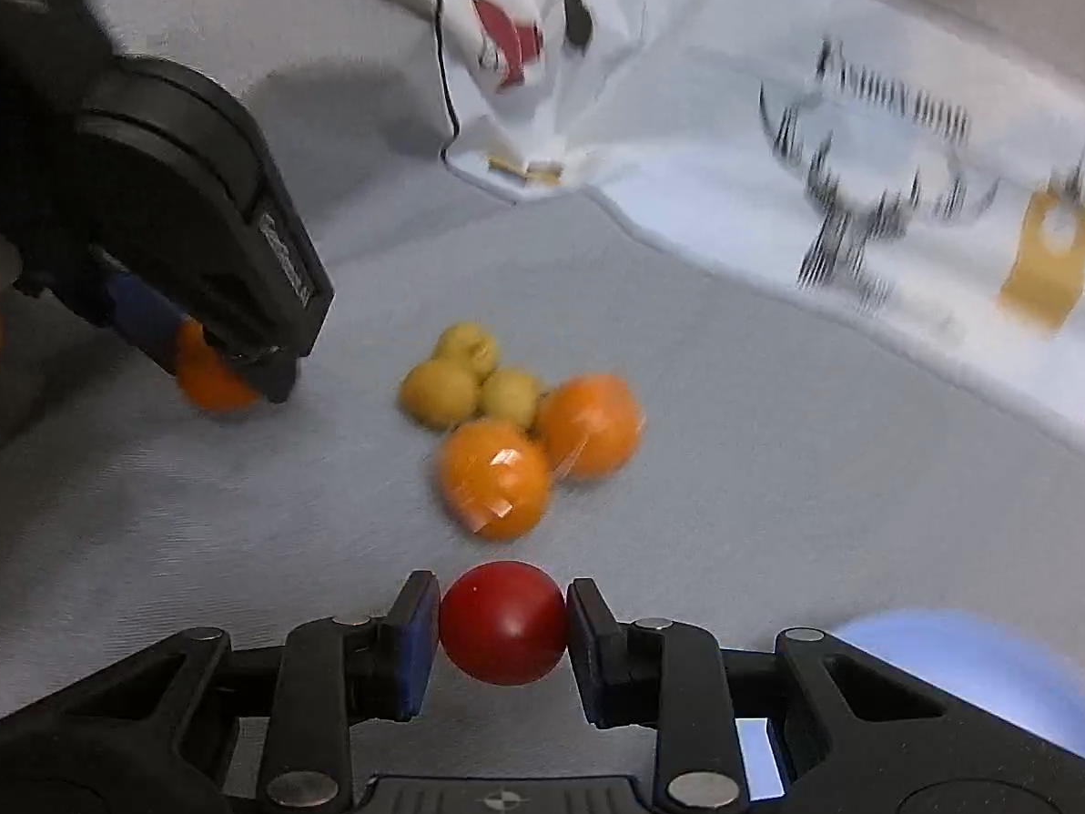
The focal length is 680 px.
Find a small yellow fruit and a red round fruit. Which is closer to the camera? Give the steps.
Small yellow fruit: pixel (437, 394), depth ≈ 26.0 cm
Red round fruit: pixel (502, 616), depth ≈ 12.7 cm
Comparison: 12.7 < 26.0
Answer: red round fruit
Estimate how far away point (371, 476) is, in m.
0.25
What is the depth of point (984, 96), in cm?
35.5
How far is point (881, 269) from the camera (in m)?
0.42
